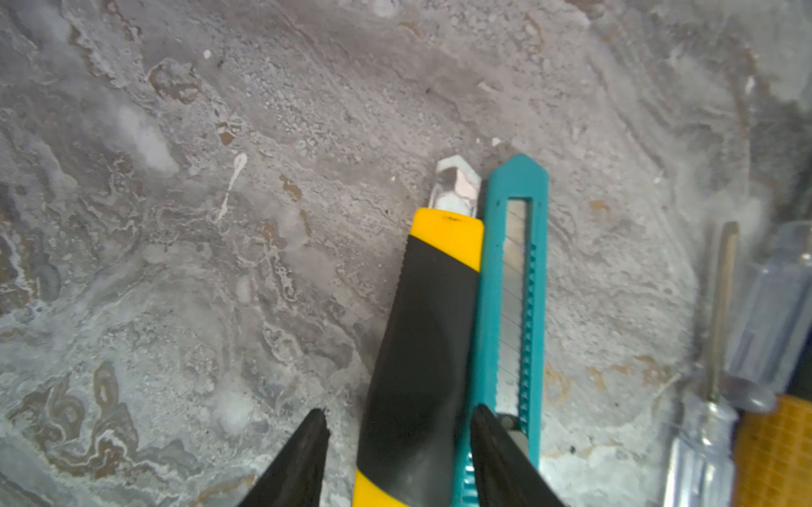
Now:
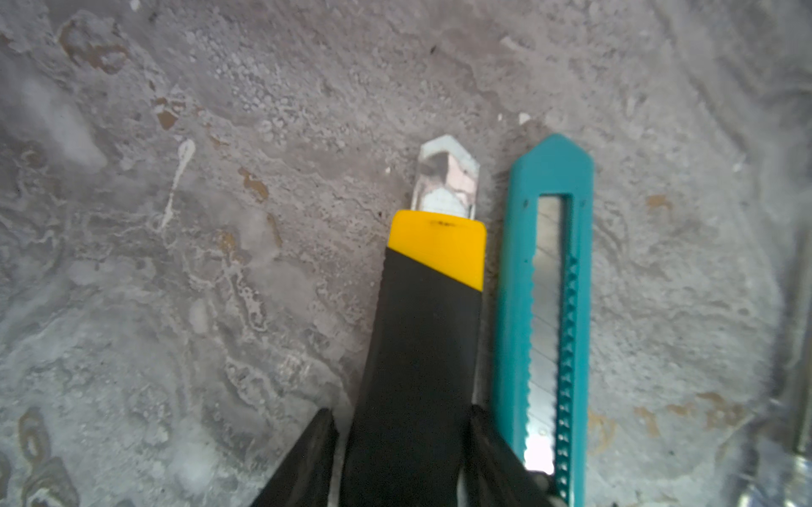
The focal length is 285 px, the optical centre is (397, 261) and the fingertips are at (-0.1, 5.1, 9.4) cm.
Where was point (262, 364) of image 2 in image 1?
[292, 328]
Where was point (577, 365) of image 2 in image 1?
[535, 327]
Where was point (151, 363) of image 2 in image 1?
[203, 326]
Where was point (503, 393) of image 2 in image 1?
[478, 347]
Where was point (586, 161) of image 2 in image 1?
[543, 174]
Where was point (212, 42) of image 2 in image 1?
[264, 82]
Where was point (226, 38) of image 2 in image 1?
[274, 79]
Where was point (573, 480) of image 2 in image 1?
[532, 418]
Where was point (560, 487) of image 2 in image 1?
[521, 425]
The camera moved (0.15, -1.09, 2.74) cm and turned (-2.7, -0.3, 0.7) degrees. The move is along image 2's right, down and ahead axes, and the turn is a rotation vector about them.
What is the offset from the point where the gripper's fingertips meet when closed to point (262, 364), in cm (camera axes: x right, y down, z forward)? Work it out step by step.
Same point in image 1: (292, 328)
Lens distortion: small
Corrected for the turn = (292, 328) rotated by (2.7, 0.3, -0.7) degrees = (295, 315)
Parallax in y = 315 − 364 = -49 px
Pixels from centre = 315 − 261 = 54 px
Depth = (focal length × move down − pixels from centre × move ahead) ÷ parallax = (285 × (-1.09) − 54 × 2.74) ÷ (-49) = (-310.65 − 147.96) ÷ (-49) = -458.61 ÷ (-49) = 9.4 cm
Right of the camera ≈ -4.4 cm
Down from the camera ≈ 3.2 cm
Offset = (right, down, depth) − fingertips = (-4.4, 3.2, 9.4) − (-0.1, 5.1, 9.4) = (-4.3, -1.9, 0.0) cm
Between the fingers? maybe
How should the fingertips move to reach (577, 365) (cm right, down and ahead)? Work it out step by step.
Same point in image 1: (535, 327)
Lens distortion: small
Corrected for the turn = (535, 327) rotated by (2.7, 0.3, -0.7) degrees = (536, 311)
Parallax in y = 311 − 365 = -54 px
Pixels from centre = 311 − 261 = 50 px
Depth = (focal length × move down − pixels from centre × move ahead) ÷ parallax = (285 × (-1.09) − 50 × 2.74) ÷ (-54) = (-310.65 − 137) ÷ (-54) = -447.65 ÷ (-54) = 8.3 cm
Right of the camera ≈ 5.3 cm
Down from the camera ≈ 2.8 cm
Offset = (right, down, depth) − fingertips = (5.3, 2.8, 8.3) − (-0.1, 5.1, 9.4) = (5.4, -2.3, -1.1) cm
Between the fingers? no
